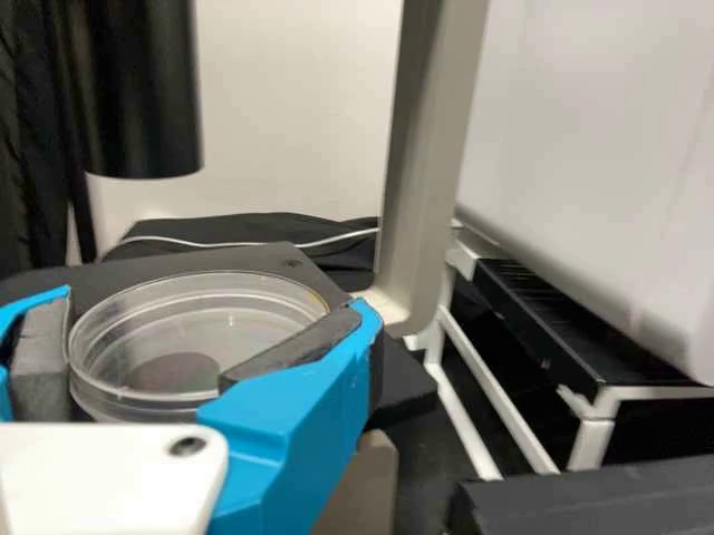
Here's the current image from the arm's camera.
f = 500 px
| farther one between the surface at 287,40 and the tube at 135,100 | the surface at 287,40 |
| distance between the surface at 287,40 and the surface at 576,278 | 67.1 cm |
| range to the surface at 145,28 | 16.0 cm |
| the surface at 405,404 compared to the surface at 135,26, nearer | the surface at 135,26 |
